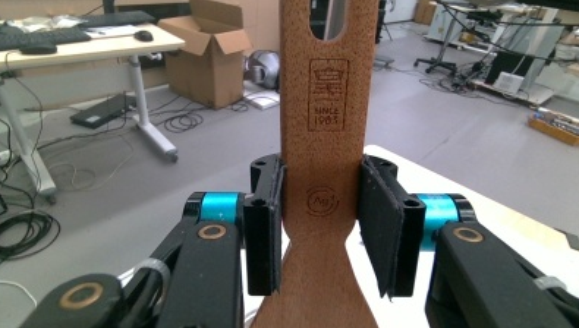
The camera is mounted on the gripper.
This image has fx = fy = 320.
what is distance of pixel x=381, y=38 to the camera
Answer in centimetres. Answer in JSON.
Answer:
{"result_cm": 490.5}
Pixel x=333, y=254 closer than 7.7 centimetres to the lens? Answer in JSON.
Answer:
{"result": false}
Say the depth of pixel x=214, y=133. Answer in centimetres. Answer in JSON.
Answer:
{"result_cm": 201.8}
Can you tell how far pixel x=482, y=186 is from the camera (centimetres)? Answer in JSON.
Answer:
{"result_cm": 187.0}
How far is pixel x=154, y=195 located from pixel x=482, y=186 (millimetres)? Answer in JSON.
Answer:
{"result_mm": 1821}
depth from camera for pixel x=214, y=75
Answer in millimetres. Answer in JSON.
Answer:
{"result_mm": 2159}
